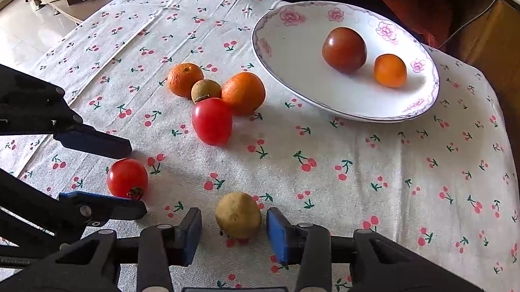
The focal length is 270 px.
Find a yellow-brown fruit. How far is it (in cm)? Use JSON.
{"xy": [238, 215], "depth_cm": 13.9}
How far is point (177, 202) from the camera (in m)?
0.178
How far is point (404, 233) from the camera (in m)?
0.150
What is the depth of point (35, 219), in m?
0.102
